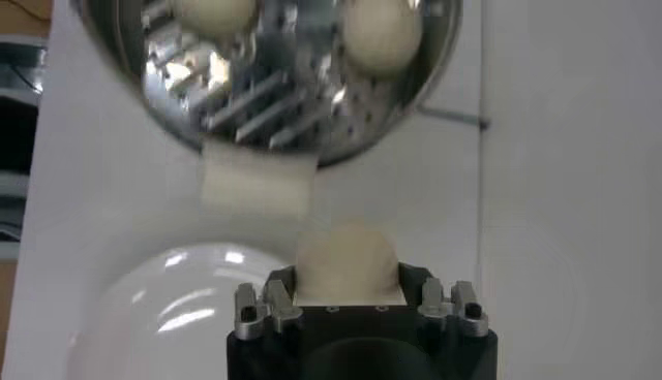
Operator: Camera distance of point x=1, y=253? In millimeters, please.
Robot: About 841 millimeters
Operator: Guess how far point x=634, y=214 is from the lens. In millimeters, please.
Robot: About 504 millimeters
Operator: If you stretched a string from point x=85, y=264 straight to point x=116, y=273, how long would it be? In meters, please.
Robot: About 0.036 meters
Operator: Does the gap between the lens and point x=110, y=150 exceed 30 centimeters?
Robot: Yep
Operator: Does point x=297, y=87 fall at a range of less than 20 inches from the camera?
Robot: Yep
